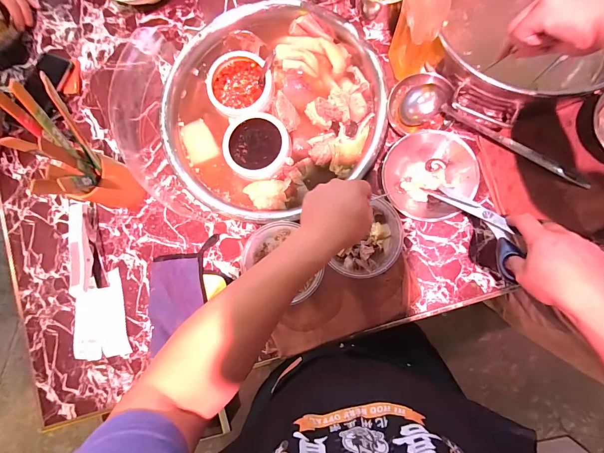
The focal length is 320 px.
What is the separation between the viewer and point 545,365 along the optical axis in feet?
4.146

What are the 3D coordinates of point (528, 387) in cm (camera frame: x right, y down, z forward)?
(93.1, 66.1, 131.2)

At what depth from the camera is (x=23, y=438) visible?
1510mm

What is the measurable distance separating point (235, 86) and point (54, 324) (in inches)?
23.46

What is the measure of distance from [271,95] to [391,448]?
59.8 cm

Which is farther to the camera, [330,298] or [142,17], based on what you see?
[142,17]

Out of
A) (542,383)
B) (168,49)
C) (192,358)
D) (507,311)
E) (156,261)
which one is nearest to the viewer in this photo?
(192,358)

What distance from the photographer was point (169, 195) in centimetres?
63.0

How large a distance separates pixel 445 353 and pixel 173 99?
4.241ft

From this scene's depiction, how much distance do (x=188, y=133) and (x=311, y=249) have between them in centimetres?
43.8

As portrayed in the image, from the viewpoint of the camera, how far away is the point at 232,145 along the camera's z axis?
0.617 metres

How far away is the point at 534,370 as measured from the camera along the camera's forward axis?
1290 mm

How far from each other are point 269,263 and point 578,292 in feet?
1.077

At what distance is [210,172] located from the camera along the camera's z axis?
2.123 feet

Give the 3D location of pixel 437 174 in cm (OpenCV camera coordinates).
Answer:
(24.0, -9.1, 56.6)

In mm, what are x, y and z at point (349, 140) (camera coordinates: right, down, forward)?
(89, -163, 606)

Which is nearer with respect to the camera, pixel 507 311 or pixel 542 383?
pixel 507 311

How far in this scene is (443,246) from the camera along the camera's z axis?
1.845 ft

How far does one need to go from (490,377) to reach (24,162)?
1.654 metres

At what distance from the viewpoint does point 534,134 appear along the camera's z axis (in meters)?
0.590

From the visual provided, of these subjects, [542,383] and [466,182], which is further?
[542,383]

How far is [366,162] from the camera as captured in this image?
582 mm

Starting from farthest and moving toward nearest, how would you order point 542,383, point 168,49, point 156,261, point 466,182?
point 542,383
point 168,49
point 156,261
point 466,182
